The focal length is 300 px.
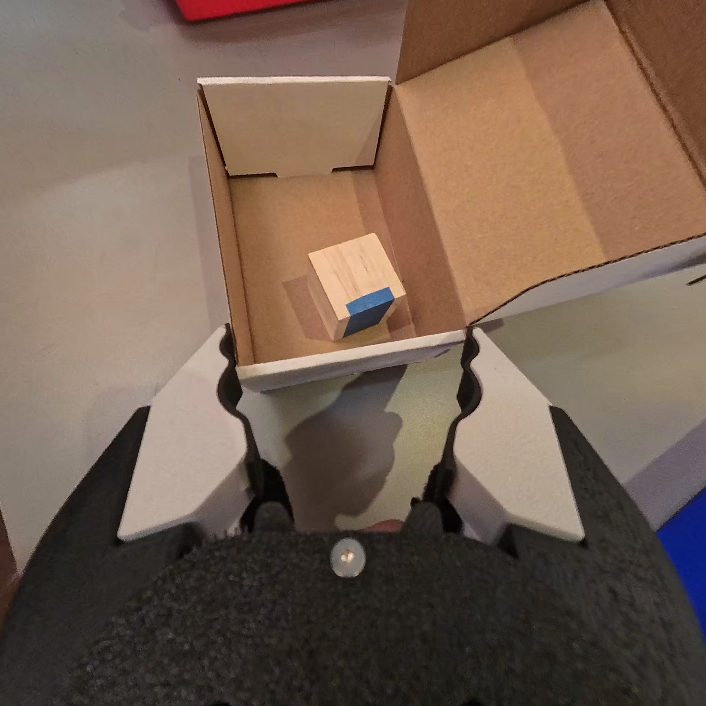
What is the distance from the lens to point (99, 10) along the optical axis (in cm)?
21.5

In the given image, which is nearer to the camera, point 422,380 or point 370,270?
point 370,270

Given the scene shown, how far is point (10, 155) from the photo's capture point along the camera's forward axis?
182 millimetres

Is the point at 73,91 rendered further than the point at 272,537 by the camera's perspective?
Yes

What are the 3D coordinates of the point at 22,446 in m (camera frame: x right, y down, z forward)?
(-0.165, 0.047, 0.148)

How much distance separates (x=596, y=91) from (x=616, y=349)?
15.7 centimetres

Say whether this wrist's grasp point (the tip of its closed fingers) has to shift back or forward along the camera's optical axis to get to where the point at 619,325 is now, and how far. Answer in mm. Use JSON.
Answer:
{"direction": "forward", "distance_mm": 62}

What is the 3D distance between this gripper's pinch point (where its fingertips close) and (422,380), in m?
0.06

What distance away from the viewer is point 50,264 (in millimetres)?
170

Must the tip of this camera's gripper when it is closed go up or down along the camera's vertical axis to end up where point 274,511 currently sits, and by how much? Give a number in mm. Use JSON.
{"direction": "down", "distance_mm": 47}

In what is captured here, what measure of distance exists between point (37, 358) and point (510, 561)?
0.23m

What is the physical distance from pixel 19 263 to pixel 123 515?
0.650 ft

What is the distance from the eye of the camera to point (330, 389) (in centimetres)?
17.6

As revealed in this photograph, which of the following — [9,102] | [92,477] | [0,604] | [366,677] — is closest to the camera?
[366,677]

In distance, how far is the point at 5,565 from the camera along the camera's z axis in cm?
13.6

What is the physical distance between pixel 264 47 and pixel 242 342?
247mm

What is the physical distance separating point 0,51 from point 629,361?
47.6 cm

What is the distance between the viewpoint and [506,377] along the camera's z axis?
96 mm

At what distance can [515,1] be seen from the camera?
0.463 feet

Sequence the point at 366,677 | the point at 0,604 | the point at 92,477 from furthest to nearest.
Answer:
1. the point at 0,604
2. the point at 92,477
3. the point at 366,677

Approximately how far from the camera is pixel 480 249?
141 mm

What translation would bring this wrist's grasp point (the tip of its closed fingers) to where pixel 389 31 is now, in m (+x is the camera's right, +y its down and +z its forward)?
(0.032, -0.259, 0.100)

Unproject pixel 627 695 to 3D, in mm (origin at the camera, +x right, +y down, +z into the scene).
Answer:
(34, 43, 37)

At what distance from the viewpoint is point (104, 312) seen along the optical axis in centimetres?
16.8

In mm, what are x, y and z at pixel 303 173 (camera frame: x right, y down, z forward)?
(-34, -124, 204)

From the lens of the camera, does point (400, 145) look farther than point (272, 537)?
Yes

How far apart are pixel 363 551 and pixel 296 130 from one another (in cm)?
21.4
